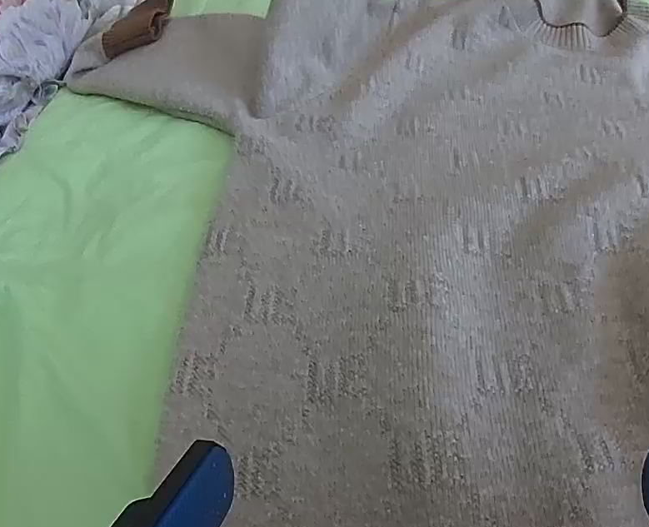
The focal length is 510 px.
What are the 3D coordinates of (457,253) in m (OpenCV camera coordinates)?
(0.059, -0.005, 0.223)

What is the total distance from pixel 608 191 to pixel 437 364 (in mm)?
137

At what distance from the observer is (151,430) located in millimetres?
192

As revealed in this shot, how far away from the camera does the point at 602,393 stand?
0.530 feet

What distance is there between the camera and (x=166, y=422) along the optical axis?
19.1 cm

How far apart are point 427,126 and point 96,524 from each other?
272 millimetres

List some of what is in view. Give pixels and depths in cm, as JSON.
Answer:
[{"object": "lime-green bedsheet", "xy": [32, 324], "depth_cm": 24.8}]

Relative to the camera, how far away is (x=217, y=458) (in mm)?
106

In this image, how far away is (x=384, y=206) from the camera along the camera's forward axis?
10.02 inches

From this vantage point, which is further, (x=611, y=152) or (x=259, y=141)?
(x=259, y=141)

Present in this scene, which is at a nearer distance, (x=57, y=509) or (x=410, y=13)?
(x=57, y=509)

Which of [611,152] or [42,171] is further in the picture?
[42,171]

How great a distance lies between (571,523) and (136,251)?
24.4cm

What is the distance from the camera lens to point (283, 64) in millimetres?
345

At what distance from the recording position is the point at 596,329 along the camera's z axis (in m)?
0.181

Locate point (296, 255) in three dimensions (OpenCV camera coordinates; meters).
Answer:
(-0.013, -0.004, 0.242)

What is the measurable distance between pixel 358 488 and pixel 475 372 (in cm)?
6.0

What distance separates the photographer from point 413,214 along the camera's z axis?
247mm
